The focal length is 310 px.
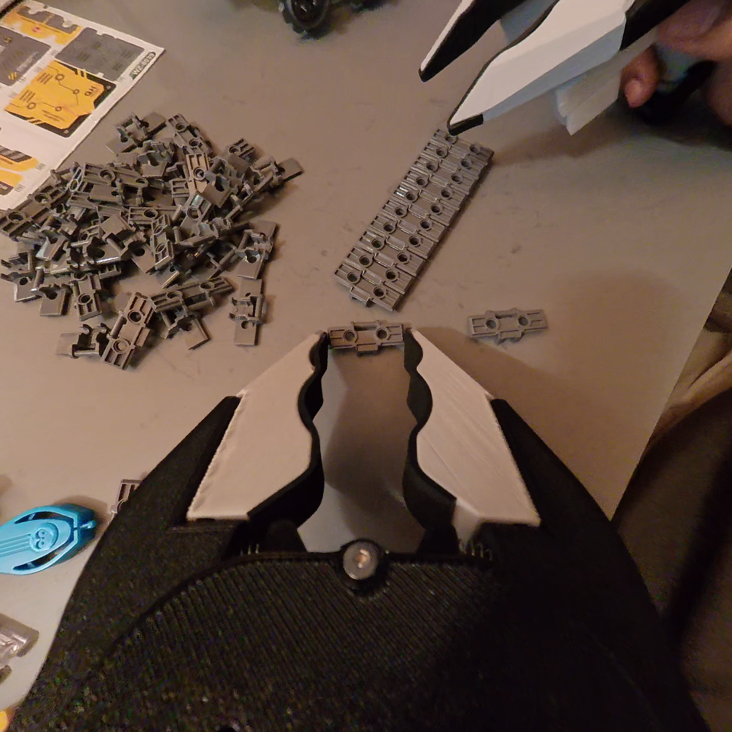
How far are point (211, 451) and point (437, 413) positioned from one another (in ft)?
0.20

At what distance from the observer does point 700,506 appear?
14.1cm

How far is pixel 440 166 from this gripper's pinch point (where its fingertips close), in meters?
0.12

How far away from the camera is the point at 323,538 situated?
0.448 ft

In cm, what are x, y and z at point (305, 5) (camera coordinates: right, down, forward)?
(-4.0, -23.6, 20.1)

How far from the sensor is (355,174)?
187 mm

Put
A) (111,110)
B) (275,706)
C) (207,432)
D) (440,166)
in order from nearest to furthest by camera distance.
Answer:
(275,706) → (207,432) → (440,166) → (111,110)

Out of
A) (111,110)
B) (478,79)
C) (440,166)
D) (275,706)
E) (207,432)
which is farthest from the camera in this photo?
(111,110)

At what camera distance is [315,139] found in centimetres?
19.4

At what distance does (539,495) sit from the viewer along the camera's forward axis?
67mm

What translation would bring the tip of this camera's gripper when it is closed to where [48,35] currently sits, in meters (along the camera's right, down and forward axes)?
(-0.226, -0.221, 0.067)

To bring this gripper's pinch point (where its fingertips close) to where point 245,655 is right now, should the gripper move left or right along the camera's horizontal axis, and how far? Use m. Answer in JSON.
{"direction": "left", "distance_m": 0.016}

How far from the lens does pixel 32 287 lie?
165 mm

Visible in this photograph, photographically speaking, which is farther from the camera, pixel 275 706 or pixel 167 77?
pixel 167 77

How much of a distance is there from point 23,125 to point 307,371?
27.2 cm

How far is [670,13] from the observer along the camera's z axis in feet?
0.36

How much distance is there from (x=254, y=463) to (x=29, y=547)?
0.14m

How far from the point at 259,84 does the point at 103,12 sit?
14.0cm

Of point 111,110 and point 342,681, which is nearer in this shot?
point 342,681

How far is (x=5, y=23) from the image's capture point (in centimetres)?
22.3

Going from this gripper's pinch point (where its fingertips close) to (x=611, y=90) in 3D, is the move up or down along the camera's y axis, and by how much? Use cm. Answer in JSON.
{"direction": "up", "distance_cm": 11.6}

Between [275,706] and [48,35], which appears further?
[48,35]

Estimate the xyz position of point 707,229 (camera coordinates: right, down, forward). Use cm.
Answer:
(19.4, -7.7, 17.4)

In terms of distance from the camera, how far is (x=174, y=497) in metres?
0.07

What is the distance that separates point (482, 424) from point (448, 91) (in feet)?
0.76

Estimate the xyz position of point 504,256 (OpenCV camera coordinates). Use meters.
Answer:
(0.077, -0.061, 0.172)

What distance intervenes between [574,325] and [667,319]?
4.9 cm
